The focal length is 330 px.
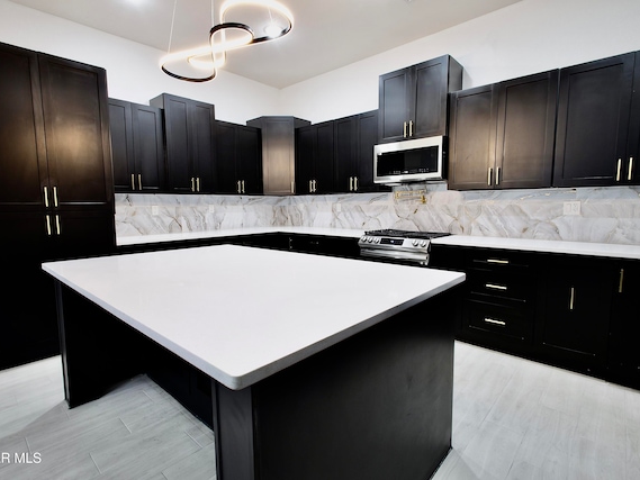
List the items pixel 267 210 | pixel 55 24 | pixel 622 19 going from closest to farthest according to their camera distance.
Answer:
pixel 622 19, pixel 55 24, pixel 267 210

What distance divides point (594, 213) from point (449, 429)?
2.33 meters

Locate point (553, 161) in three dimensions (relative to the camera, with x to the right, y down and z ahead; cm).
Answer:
(190, -64, 268)

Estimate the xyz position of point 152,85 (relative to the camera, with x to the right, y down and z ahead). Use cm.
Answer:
(-195, -180, 388)

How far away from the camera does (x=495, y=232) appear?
3.30m

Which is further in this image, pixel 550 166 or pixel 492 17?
pixel 492 17

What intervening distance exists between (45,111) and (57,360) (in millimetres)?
1993

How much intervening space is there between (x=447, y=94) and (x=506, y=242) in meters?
1.49

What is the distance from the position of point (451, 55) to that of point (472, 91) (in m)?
0.75

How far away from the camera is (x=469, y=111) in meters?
3.08

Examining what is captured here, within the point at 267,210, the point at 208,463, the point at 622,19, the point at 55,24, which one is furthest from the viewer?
the point at 267,210

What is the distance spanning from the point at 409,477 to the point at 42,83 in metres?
3.56

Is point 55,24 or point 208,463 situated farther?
point 55,24

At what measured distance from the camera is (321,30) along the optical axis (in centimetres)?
350

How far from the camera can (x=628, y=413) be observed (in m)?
1.94

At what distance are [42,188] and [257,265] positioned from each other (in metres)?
2.14

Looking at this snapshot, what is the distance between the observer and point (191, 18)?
10.6 feet

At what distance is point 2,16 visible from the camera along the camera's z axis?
9.62 ft

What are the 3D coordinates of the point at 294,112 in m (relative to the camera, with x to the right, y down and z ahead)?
(-0.40, -1.98, 5.17)

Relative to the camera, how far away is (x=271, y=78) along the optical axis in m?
4.83

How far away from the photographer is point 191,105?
384 centimetres

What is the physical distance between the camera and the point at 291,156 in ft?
15.2

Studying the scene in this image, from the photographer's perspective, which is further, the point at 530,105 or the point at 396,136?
the point at 396,136
